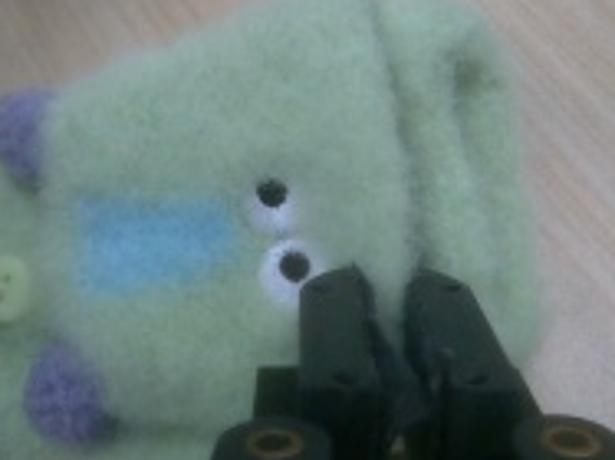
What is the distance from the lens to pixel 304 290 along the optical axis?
0.089 metres

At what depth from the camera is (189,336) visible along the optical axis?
0.300 ft

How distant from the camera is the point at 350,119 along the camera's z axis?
3.54 inches

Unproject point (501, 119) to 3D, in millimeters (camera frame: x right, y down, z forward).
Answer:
(33, -19, 124)

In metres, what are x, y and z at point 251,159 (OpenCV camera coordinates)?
(-0.007, -0.009, 0.093)

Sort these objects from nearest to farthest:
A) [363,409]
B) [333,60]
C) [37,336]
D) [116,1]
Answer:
[363,409], [333,60], [37,336], [116,1]

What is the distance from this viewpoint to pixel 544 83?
13.4 centimetres

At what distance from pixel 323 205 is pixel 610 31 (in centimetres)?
7.8

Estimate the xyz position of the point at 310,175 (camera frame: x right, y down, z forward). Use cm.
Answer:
(0.0, -0.7, 9.2)

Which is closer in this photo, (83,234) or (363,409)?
(363,409)

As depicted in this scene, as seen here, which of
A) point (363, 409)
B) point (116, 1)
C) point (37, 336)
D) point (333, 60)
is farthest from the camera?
point (116, 1)

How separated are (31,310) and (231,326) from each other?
0.149 ft

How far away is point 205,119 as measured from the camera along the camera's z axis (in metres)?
0.095

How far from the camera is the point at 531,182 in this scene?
128 mm

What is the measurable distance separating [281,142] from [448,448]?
0.143 feet

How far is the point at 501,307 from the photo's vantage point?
4.48 inches

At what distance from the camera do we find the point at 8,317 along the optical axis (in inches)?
4.65

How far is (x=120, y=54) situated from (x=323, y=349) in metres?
0.099

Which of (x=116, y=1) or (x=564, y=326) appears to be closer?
(x=564, y=326)

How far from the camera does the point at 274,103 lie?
0.308ft

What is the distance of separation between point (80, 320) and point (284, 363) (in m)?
0.040

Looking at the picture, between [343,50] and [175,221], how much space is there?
3.1cm

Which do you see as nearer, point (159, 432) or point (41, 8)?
point (159, 432)
